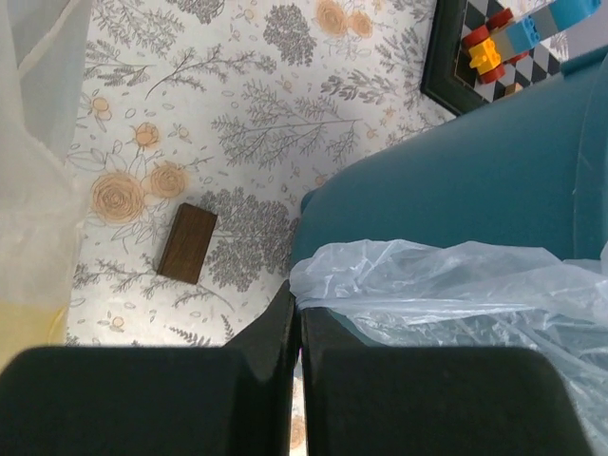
(1) Distance from camera: which is greater, point (518,187) or point (130,42)?
A. point (130,42)
B. point (518,187)
Solution: A
(2) How far does point (466,294) lie from the point of view of this shot?
A. 12.8 centimetres
B. 20.5 centimetres
Solution: A
(3) Guess how far the wooden block at (187,242) is from the lens.
A. 50.5 centimetres
B. 20.2 centimetres
C. 79.7 centimetres
D. 32.0 centimetres
Solution: D
(4) Can you tell how far point (335,216) is from the camera?
A. 143.0 centimetres
B. 312.1 centimetres
C. 30.0 centimetres
D. 65.5 centimetres
Solution: C
(5) Who's closer to the camera, point (104,36) or point (556,339)?
A. point (104,36)
B. point (556,339)
Solution: B
